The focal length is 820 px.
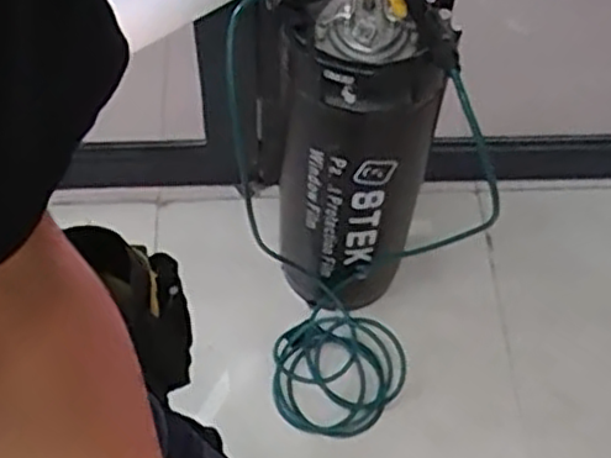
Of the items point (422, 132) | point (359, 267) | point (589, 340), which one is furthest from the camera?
point (589, 340)

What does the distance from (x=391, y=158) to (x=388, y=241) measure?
0.742 ft

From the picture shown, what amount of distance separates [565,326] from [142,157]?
0.832 metres

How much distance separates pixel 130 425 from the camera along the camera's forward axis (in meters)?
0.338

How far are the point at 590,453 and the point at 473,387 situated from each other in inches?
8.68

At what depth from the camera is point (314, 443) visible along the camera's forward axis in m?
1.428

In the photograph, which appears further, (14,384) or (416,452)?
(416,452)

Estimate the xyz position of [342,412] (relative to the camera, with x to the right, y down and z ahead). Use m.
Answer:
(0.059, 0.297, 1.335)

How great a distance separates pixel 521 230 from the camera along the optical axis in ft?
5.057

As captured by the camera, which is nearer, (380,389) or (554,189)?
(380,389)

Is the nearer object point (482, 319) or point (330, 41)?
point (330, 41)

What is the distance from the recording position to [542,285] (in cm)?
151.3

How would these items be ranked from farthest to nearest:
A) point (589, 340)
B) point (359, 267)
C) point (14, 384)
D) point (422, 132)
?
point (589, 340), point (359, 267), point (422, 132), point (14, 384)

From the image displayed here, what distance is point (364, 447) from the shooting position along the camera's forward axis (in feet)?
4.609

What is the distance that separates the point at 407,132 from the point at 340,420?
531 millimetres

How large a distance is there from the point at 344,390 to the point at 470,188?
47.2 centimetres

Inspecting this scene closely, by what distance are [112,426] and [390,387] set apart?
1.064m

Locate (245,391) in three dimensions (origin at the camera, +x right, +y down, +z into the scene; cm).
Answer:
(-10.9, 29.3, 147.6)

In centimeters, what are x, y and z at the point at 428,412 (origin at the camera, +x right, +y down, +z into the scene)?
(20.5, 30.6, 138.6)

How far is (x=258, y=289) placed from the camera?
58.84 inches

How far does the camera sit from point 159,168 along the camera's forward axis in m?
1.550

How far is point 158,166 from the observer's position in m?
1.552

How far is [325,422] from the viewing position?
4.340 feet
